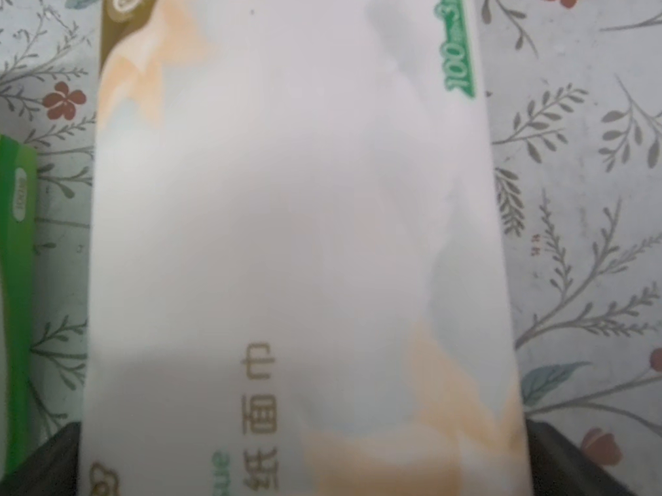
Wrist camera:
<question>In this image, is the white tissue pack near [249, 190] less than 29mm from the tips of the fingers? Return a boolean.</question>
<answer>False</answer>
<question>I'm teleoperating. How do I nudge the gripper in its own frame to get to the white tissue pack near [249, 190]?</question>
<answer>Left 13mm / up 49mm / forward 20mm</answer>
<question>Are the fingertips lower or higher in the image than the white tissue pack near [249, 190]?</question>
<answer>Lower</answer>
